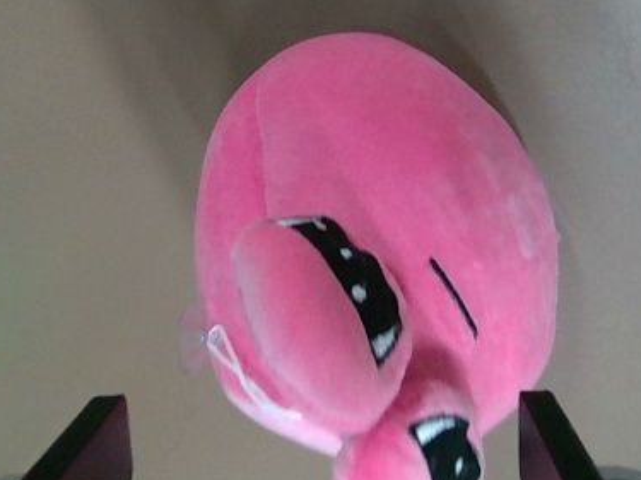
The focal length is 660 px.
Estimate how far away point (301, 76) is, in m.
0.262
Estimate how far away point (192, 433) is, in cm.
43.6
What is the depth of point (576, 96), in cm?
31.0
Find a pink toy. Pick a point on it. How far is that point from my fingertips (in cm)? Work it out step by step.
Where the fingertips would meet: pixel (324, 404), depth ≈ 16.4 cm
Pink toy: pixel (376, 238), depth ≈ 21.8 cm
Forward = object depth - fingertip depth = 21.8 - 16.4 = 5.4 cm
Right of the fingertips ≈ 1.4 cm
Down from the fingertips ≈ -3.5 cm
Distance = sqrt(forward^2 + right^2 + down^2) = sqrt(5.4^2 + 1.4^2 + (-3.5)^2) = 6.6 cm
